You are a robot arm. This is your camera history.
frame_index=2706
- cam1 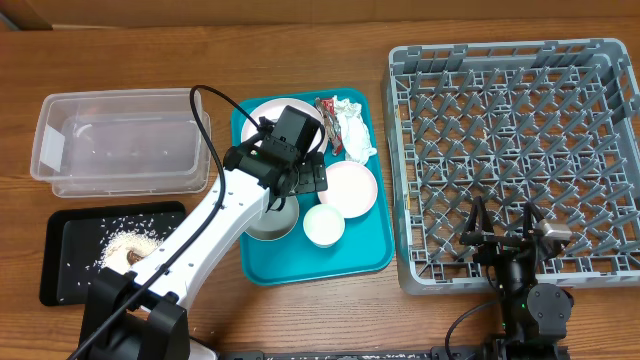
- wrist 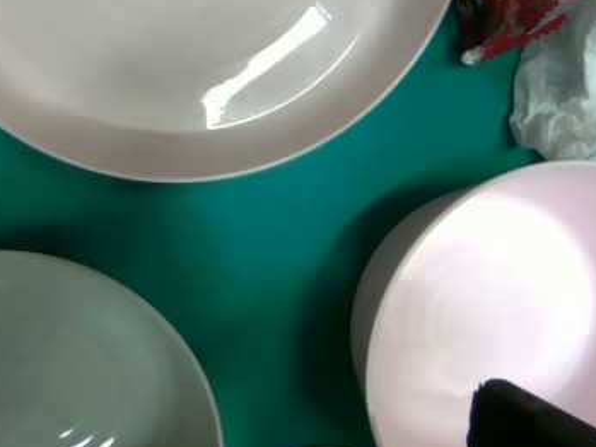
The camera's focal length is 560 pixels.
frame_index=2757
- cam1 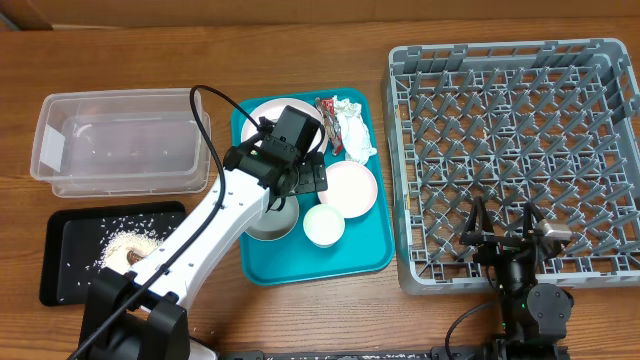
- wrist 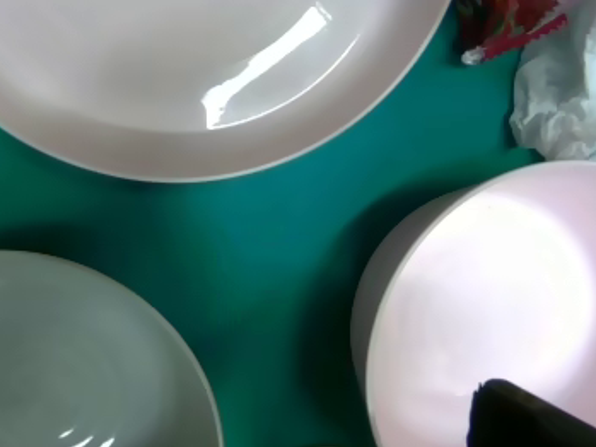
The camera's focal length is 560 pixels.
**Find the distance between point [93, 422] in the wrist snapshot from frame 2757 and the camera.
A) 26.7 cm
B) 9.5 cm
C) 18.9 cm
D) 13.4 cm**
C

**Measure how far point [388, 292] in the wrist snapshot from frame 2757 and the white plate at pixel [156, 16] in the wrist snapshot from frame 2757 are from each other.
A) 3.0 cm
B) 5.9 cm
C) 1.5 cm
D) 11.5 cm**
D

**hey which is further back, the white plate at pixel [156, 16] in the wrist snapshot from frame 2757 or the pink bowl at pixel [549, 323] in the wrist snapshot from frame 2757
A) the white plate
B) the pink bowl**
B

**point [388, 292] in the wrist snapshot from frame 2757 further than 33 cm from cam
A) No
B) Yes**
A

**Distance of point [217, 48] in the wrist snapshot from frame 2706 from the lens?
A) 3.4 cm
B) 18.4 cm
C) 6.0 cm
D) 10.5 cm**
B

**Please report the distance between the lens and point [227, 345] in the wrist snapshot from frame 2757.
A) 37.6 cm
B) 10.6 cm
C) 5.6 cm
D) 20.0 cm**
D

